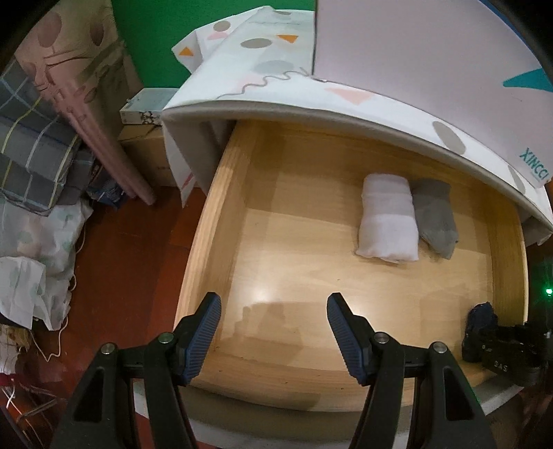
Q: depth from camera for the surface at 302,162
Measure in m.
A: 0.254 meters
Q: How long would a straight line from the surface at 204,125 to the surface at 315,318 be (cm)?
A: 20.1 centimeters
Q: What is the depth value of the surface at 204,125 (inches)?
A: 5.8 inches
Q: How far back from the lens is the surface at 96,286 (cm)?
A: 53.0 centimeters
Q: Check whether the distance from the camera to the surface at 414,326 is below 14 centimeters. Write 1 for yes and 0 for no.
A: 0
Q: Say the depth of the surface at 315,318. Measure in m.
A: 0.195 meters
